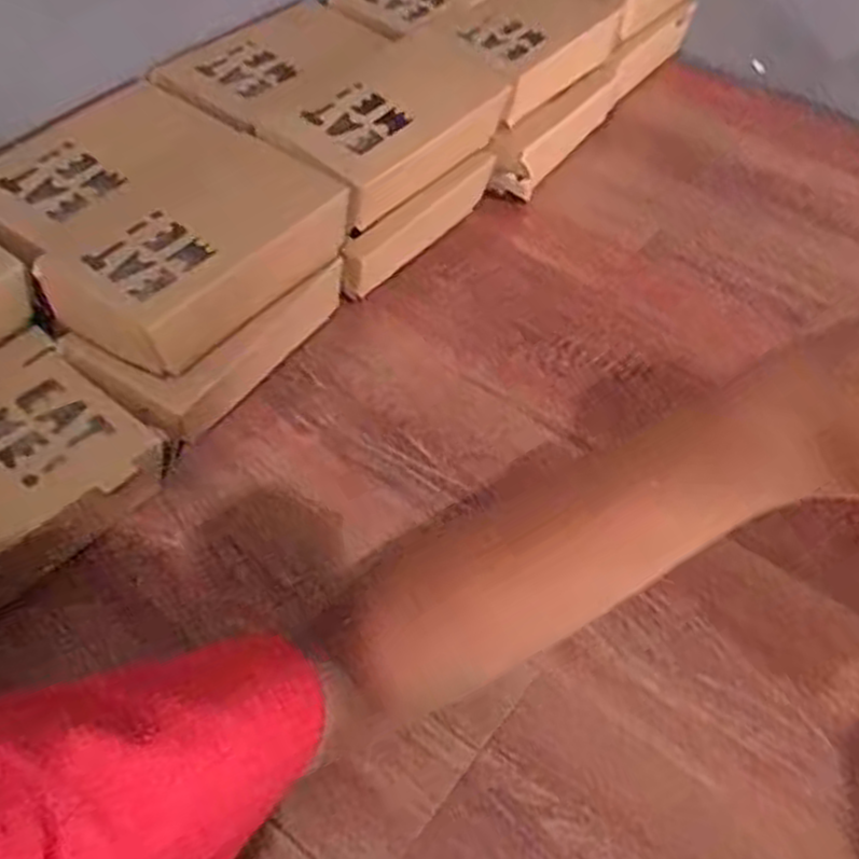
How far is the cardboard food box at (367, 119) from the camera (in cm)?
57.2
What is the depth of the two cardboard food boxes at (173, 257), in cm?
50.6
